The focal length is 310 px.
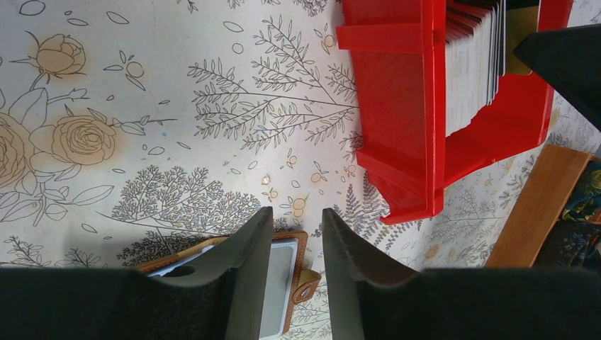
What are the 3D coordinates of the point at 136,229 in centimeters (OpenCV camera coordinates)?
(-9.9, 3.4, 18.2)

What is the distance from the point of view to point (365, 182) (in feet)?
0.86

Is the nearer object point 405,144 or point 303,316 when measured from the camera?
point 405,144

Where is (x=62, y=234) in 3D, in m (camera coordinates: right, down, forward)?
(-0.130, 0.033, 0.163)

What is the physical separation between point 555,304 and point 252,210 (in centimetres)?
19.6

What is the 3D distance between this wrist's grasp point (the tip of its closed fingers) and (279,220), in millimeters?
86

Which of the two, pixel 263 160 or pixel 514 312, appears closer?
pixel 514 312

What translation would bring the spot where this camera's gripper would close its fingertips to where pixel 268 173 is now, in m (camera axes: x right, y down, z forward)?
(-0.021, -0.018, 0.063)

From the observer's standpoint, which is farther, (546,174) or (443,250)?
(546,174)

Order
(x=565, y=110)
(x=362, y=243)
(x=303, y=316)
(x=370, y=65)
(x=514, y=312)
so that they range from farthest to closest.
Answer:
1. (x=565, y=110)
2. (x=303, y=316)
3. (x=370, y=65)
4. (x=362, y=243)
5. (x=514, y=312)

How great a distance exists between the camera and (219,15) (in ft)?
0.53

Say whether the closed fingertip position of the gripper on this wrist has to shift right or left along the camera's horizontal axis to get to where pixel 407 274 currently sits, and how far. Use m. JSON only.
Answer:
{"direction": "right", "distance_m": 0.026}

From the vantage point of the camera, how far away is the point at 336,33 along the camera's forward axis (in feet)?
0.65

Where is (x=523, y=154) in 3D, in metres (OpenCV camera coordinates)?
(0.283, -0.025, 0.385)

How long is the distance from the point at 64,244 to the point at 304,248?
0.513ft

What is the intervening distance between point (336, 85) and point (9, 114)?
6.99 inches

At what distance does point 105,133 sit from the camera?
15.6 cm

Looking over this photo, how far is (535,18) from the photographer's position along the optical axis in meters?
0.16

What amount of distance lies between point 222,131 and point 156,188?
0.05 metres

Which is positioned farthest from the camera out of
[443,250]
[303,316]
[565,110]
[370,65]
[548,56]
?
[565,110]

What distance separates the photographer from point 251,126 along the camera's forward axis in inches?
7.63

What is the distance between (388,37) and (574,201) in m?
0.38

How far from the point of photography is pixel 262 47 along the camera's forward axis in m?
0.18

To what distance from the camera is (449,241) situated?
0.37 m

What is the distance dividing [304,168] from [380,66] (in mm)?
88

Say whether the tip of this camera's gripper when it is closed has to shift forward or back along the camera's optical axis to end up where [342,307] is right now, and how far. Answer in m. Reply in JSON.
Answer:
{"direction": "back", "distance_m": 0.067}

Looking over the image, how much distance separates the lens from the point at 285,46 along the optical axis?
7.33 inches
